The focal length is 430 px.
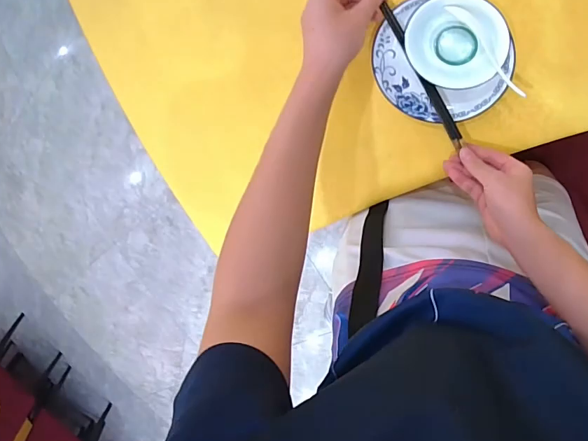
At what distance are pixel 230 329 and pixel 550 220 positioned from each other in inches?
19.38

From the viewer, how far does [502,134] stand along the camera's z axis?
48.9 cm

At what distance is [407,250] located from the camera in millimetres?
509

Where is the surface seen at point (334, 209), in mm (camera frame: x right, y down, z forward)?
(57, -15, 614)

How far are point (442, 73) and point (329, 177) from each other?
21.1 cm

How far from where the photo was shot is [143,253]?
1.81 metres

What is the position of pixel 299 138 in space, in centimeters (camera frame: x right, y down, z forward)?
(0.2, -7.6, 40.2)

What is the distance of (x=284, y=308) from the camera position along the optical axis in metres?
0.38

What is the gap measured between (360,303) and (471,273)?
0.426 feet

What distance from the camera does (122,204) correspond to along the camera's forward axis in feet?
5.65

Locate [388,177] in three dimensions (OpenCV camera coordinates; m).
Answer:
(0.124, -0.058, 0.567)

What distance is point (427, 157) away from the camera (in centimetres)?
53.8

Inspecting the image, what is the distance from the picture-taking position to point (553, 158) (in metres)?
0.73

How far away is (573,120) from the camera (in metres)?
0.45

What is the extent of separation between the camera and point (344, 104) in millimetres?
539
